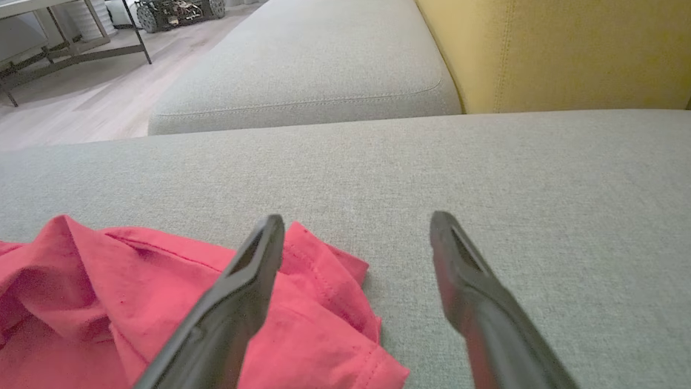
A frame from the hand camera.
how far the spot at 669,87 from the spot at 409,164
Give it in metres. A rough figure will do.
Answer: 0.44
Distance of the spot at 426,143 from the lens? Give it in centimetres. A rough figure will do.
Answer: 36
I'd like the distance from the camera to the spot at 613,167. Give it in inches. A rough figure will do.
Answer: 12
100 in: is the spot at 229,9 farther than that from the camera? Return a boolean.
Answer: true
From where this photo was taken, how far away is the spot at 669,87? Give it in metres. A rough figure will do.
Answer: 0.49
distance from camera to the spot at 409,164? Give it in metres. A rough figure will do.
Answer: 0.33
